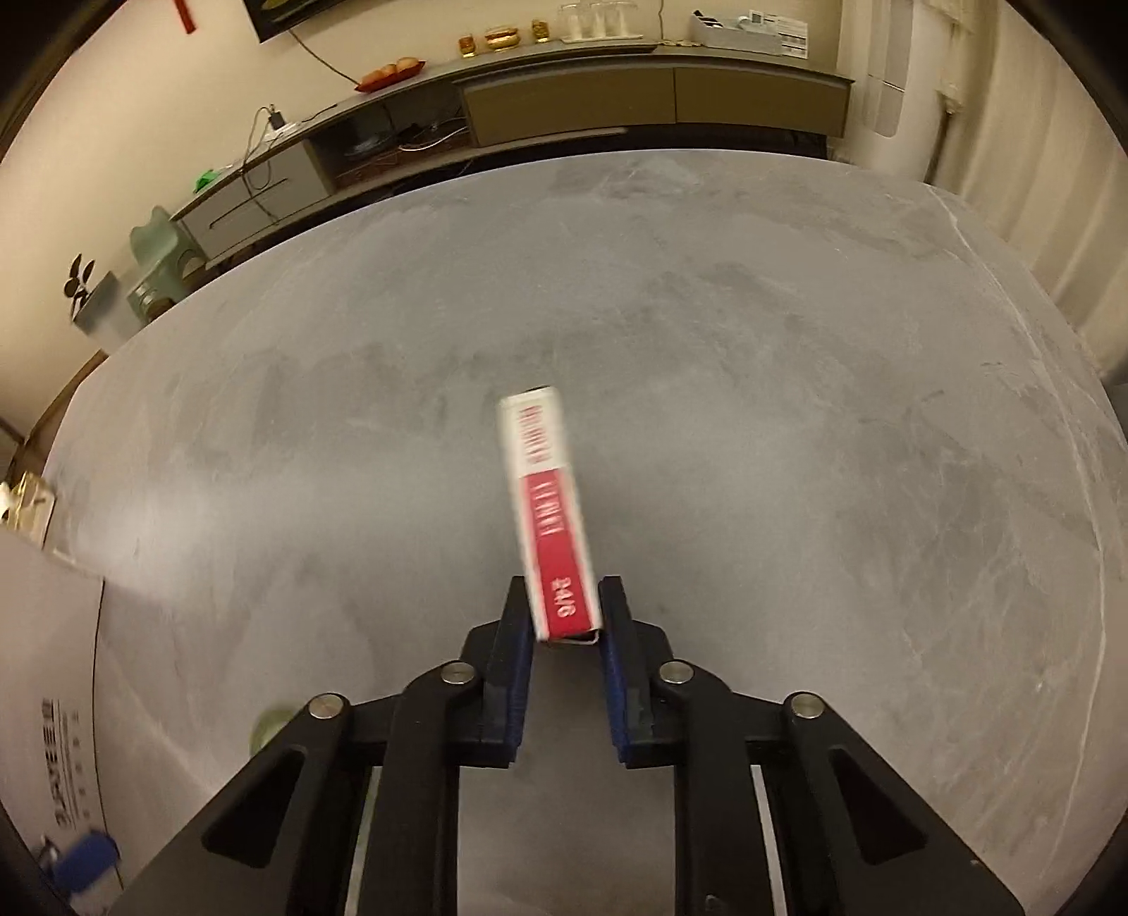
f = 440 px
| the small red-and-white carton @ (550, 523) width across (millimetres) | 16 |
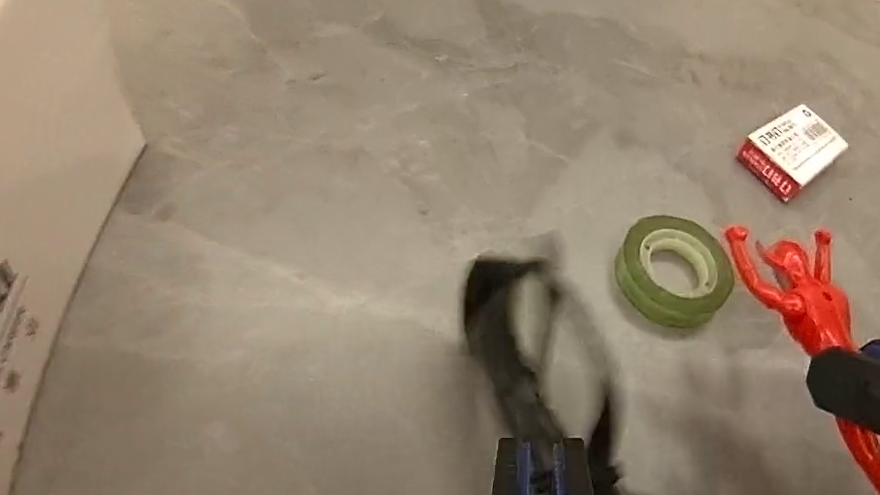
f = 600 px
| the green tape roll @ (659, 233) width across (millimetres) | 46 |
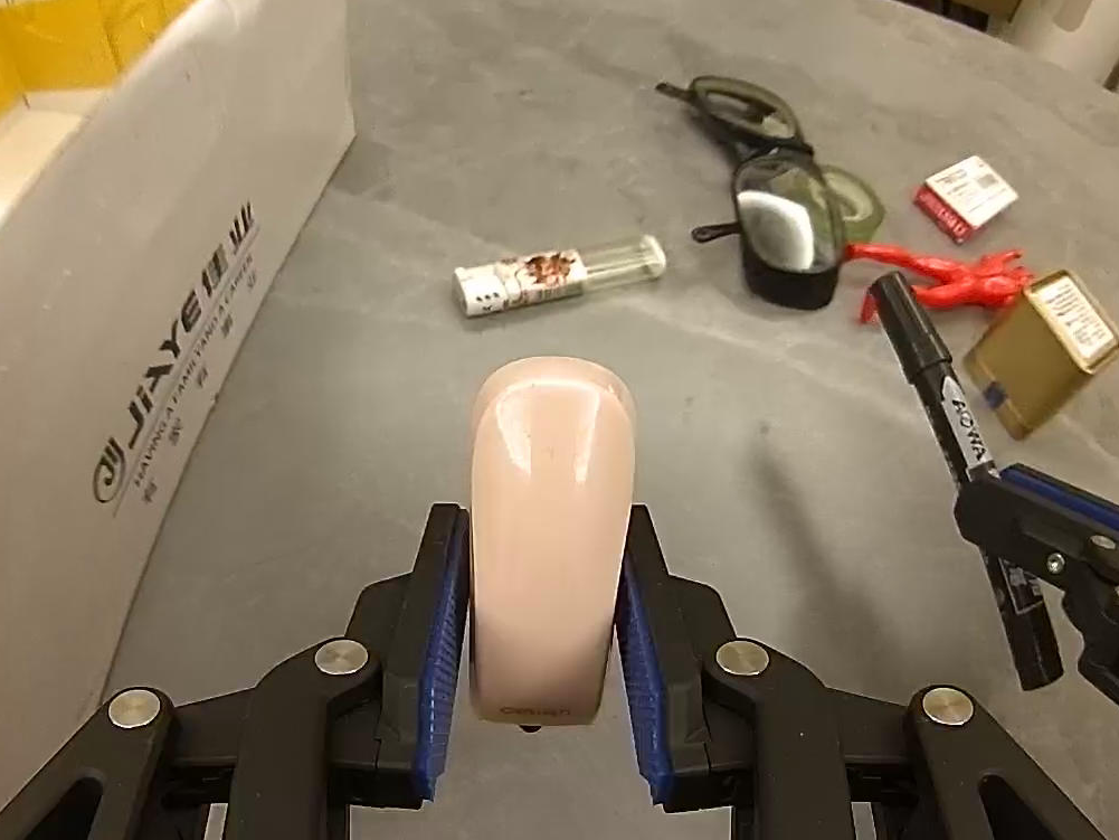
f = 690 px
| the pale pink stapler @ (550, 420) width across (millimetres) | 22 |
